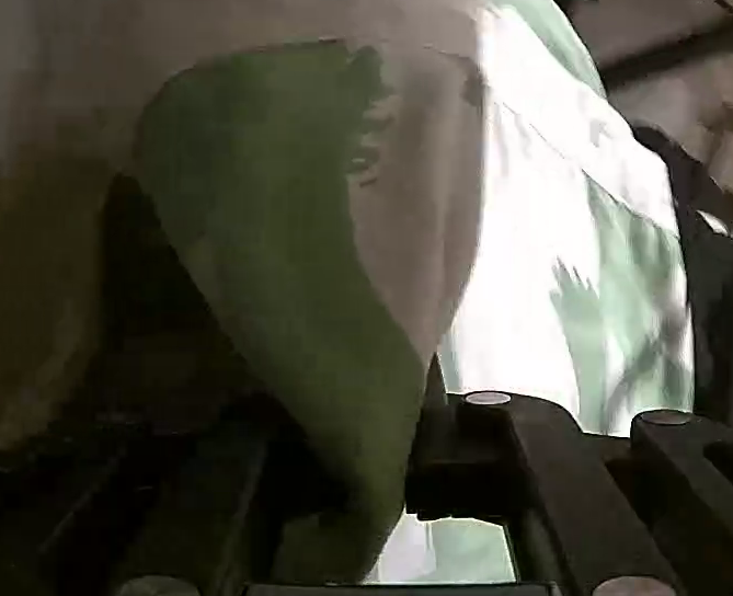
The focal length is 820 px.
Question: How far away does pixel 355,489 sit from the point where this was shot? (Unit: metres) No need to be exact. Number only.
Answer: 0.10

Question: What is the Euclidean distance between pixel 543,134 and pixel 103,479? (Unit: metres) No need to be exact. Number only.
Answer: 0.30

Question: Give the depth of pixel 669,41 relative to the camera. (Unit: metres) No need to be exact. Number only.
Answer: 0.76

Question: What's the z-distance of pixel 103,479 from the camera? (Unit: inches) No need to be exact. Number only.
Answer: 3

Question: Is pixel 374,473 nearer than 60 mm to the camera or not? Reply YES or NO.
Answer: NO

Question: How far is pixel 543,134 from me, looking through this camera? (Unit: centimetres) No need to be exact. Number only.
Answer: 35

